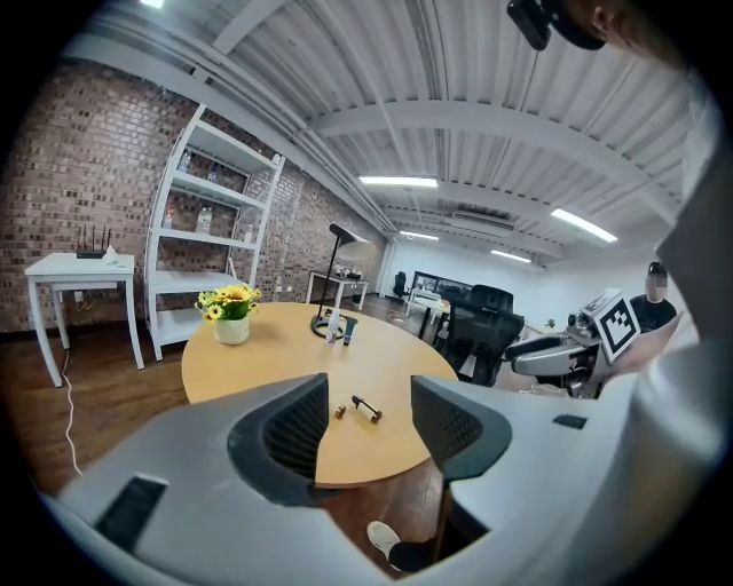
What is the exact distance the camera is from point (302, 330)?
701mm

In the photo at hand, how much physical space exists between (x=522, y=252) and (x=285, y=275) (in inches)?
249.87

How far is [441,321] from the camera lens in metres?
2.93

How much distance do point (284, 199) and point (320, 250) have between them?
1262 millimetres

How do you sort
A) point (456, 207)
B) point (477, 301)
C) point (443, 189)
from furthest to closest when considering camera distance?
point (456, 207) → point (443, 189) → point (477, 301)

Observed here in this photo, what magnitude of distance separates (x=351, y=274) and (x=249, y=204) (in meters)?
2.26

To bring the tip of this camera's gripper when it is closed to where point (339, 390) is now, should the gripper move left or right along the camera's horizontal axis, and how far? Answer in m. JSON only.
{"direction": "left", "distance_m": 0.087}

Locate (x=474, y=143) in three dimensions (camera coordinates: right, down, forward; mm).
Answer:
(1389, -1913, 1677)

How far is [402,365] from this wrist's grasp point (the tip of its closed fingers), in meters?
0.58

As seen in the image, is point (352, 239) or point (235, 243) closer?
point (352, 239)

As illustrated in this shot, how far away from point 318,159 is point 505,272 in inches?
220.37

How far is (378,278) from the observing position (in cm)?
585.8

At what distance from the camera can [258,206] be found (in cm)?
146.1

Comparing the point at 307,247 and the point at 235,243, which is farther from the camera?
the point at 307,247

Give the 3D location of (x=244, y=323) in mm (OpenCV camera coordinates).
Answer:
(-401, 115, 478)

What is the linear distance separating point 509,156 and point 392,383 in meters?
2.99

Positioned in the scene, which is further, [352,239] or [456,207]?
[456,207]

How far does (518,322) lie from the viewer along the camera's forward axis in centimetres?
93.0

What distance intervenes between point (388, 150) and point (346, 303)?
3.41 metres

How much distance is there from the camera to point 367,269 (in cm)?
553.1

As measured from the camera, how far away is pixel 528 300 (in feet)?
13.68

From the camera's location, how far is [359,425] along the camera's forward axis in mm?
314

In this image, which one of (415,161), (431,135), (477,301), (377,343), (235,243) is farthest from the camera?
(415,161)

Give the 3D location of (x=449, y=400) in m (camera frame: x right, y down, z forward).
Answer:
(0.034, 0.048, 0.062)

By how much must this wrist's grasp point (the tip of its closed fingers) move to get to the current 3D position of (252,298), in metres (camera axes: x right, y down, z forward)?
(-0.381, -0.020, 0.379)

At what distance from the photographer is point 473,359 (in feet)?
3.66

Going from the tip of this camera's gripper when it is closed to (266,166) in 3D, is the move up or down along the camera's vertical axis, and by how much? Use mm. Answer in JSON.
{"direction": "up", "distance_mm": 1314}
